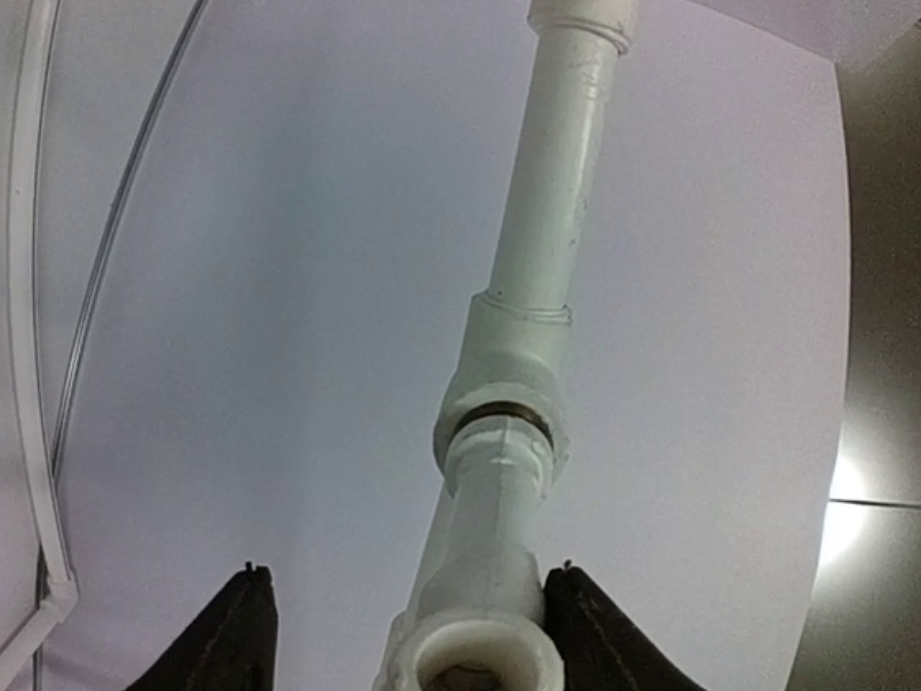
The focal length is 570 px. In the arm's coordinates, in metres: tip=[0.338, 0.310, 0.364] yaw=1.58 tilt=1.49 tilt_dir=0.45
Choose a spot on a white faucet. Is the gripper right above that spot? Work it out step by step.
White faucet: pixel (508, 494)
Going straight down, the gripper lands: left of the image
Gap right in the image ≈ 0.016 m
Gap up in the image ≈ -0.022 m
Image right, in the arm's axes = (cos(yaw), sin(yaw)) = (cos(1.58), sin(1.58)) = (-0.009, 1.000)
Image up, in the arm's axes = (-sin(yaw), cos(yaw)) = (-1.000, -0.009)
Move = gap right × image right + gap up × image up = 0.016 × (-0.009, 1.000) + (-0.022) × (-1.000, -0.009) = (0.022, 0.016) m
Goal = tip + move = (0.338, 0.310) + (0.022, 0.016) = (0.360, 0.326) m
Length of the move = √(0.022² + 0.016²) = 0.027 m
Lined up (within 0.02 m)? 0.027 ≥ 0.02, so no
